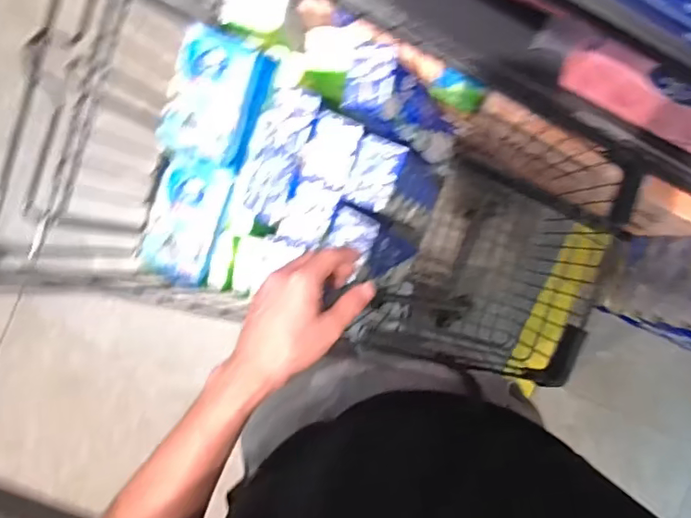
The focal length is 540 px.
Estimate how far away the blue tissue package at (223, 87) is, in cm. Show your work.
Edges: (234, 34), (199, 159)
True size ≈ 15.0 cm
Apparent size = √((234 - 199)² + (159 - 34)²) = 130 px
Depth = focal length · true size / apparent size = 540 · 15.0 / 130 = 62.3 cm
